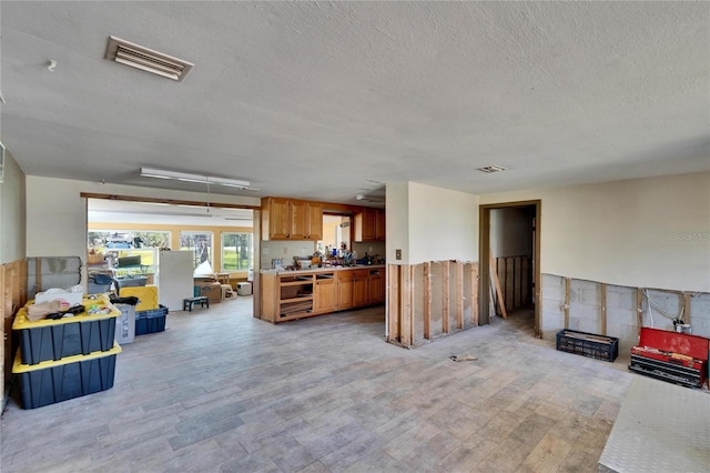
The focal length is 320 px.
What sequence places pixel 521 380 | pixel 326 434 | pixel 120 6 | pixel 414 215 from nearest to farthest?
pixel 120 6 → pixel 326 434 → pixel 521 380 → pixel 414 215

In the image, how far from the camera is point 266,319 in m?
5.92

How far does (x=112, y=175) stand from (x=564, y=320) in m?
6.57

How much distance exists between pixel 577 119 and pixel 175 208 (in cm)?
730

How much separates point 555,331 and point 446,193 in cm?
263

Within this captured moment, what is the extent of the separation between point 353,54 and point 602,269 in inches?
187

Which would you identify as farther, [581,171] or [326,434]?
[581,171]

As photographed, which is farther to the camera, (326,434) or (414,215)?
(414,215)

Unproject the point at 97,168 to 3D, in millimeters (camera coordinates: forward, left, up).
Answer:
(3678, 2935, 776)

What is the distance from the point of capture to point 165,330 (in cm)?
531

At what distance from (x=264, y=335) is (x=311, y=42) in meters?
4.51

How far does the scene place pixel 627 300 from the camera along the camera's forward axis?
4.27 metres

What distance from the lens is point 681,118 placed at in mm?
2133

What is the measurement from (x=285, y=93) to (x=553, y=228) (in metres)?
4.64

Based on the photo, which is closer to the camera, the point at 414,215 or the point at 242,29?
the point at 242,29

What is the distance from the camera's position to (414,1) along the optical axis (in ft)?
3.64

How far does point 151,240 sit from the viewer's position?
1059cm

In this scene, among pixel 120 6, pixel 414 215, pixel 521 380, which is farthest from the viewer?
pixel 414 215

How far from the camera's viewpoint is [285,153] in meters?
3.06

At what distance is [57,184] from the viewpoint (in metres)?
4.39

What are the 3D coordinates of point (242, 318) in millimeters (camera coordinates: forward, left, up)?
(6188, 2156, -1561)

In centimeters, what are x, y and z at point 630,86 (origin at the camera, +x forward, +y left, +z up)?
(170, -145, 79)

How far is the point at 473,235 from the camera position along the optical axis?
573cm
